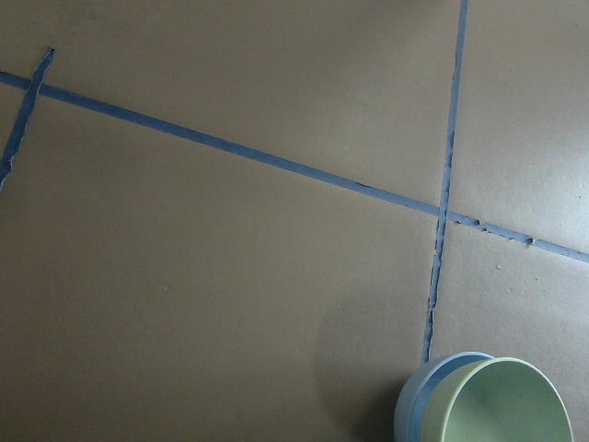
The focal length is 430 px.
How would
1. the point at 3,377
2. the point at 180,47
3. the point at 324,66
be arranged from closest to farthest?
the point at 3,377
the point at 180,47
the point at 324,66

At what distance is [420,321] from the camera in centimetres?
43.0

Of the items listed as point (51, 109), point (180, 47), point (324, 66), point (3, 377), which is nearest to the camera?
point (3, 377)

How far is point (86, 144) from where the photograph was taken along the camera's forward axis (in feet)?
1.148

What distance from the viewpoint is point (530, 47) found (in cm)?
54.6

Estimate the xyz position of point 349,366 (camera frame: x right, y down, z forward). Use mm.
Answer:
(50, 132, 397)

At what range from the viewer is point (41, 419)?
1.017 feet

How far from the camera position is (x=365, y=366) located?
1.320ft

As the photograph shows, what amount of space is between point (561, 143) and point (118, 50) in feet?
1.702

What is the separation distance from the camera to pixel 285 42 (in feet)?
1.403

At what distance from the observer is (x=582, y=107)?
561mm

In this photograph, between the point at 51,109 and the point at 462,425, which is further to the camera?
the point at 462,425

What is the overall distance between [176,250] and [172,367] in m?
0.095

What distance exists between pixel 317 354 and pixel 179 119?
244mm

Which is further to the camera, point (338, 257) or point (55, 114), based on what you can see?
point (338, 257)

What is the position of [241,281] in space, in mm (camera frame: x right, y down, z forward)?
(-47, 51, 375)

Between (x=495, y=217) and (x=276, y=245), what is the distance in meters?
0.261

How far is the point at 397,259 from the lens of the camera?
0.432 meters

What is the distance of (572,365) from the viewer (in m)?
0.489

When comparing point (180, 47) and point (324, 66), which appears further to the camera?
point (324, 66)

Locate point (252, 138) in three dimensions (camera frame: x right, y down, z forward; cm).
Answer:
(-3.9, -7.9, 40.0)

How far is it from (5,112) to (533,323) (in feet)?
1.809

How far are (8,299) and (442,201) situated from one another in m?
0.406
